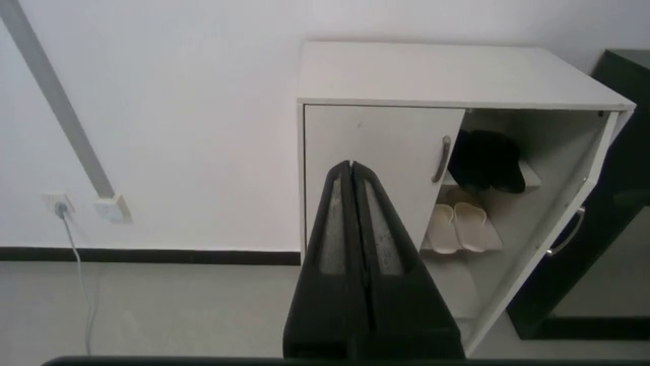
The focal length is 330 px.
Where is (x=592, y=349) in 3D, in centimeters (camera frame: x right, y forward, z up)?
(87.1, 107.6, -52.1)

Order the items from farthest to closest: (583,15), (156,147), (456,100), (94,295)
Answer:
(94,295) > (156,147) > (583,15) > (456,100)

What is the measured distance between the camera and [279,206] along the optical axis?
41.52 inches

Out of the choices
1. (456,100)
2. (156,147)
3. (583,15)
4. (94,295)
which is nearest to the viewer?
(456,100)

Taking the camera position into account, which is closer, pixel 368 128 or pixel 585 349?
pixel 368 128

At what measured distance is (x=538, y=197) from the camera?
2.407 ft

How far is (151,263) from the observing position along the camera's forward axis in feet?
3.953

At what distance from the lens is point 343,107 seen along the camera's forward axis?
51.4cm

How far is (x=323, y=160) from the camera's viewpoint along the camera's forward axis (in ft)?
1.884

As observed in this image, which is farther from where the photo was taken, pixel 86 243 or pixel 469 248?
pixel 86 243

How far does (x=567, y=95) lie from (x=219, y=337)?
1.076 metres

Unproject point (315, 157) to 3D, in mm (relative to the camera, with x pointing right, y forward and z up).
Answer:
(-14, 570, 52)

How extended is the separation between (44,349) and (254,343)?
2.056 feet

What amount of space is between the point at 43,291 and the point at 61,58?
2.693 ft

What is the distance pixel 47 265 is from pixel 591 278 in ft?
5.557

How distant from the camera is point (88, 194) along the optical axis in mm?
1012

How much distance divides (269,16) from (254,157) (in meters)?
0.364

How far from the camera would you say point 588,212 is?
0.787 meters

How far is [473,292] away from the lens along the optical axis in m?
1.022

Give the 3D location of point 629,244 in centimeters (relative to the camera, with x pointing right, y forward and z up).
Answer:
(69.2, 75.2, -12.8)

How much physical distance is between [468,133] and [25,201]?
4.269ft

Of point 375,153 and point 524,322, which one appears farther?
point 524,322

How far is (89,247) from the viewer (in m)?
1.166
